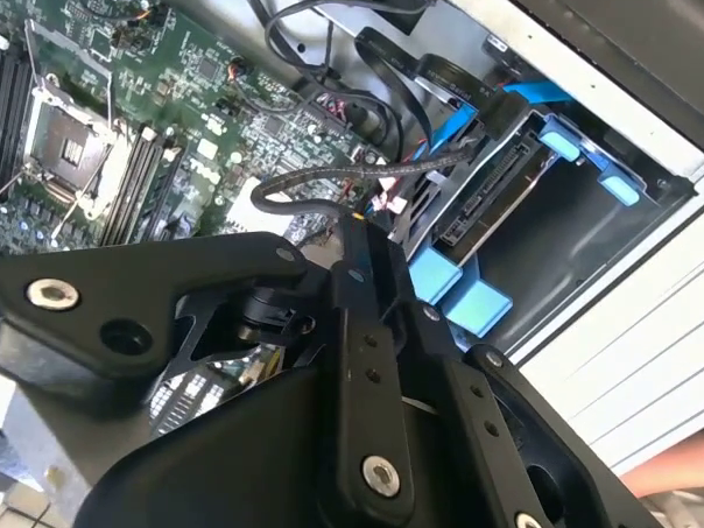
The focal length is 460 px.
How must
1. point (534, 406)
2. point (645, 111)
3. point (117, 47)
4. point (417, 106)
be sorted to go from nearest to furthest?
point (534, 406), point (645, 111), point (417, 106), point (117, 47)

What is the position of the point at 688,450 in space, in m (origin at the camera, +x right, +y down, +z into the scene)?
(0.412, 0.229, 0.558)

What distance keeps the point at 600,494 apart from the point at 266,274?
0.08m

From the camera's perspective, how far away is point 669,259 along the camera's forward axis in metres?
0.35

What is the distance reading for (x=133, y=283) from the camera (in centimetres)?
8.2

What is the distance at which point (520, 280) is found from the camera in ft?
0.85

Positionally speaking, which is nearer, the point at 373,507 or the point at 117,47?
the point at 373,507

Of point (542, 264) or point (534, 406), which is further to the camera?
point (542, 264)

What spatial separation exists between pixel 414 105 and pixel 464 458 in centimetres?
19.7

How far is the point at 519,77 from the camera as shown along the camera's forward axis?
0.616ft

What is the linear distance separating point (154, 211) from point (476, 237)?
279 millimetres

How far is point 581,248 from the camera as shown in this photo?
0.23 m

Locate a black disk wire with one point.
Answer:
(312, 177)

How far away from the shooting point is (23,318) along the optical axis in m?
0.07

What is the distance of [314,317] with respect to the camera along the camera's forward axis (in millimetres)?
116

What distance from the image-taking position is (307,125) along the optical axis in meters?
0.33

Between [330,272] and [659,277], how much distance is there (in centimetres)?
34.3

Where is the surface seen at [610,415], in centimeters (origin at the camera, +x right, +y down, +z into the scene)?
(24.4, 14.3, 43.0)
